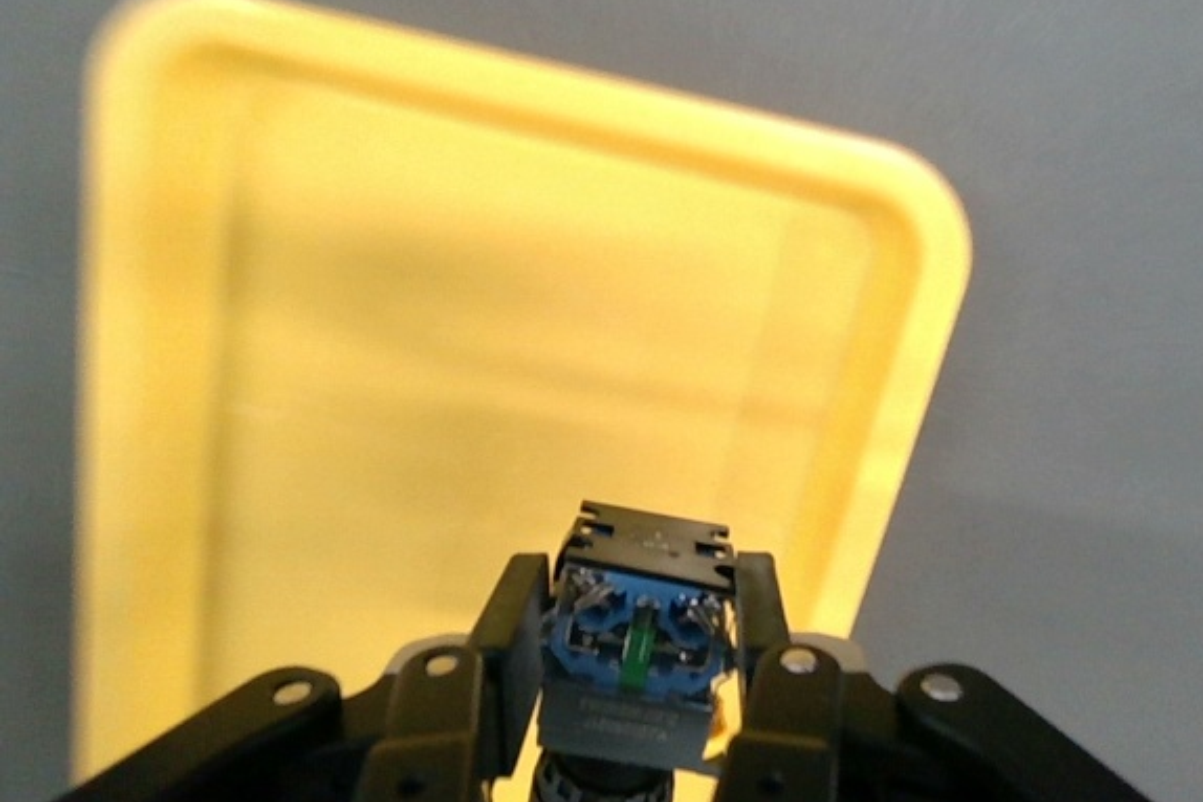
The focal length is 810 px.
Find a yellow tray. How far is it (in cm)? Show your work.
Position in the image: (426, 292)
Endpoints: (83, 378), (928, 394)
Size in the image = √((928 - 83)² + (394 - 378)²) = 845 px
True size ≈ 27.1 cm
Depth = focal length · true size / size in the image = 810 · 27.1 / 845 = 26.0 cm
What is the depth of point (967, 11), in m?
0.251
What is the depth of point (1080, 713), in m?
0.319
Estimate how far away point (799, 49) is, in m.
0.256
